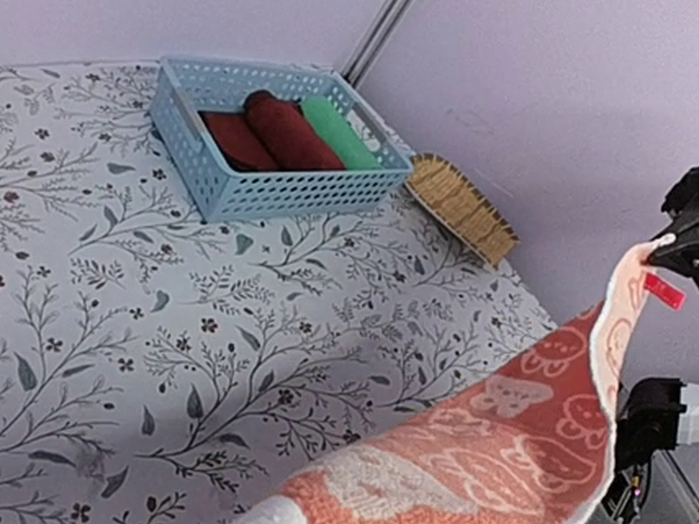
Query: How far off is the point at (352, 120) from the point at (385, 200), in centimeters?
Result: Roughly 16.0 centimeters
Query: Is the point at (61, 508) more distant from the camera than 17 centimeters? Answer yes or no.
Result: Yes
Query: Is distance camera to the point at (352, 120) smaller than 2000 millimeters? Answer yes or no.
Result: Yes
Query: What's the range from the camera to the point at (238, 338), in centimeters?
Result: Roughly 50.6 centimeters
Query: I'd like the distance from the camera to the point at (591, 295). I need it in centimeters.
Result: Roughly 85.4 centimeters
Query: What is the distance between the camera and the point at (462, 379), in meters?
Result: Roughly 0.639 meters
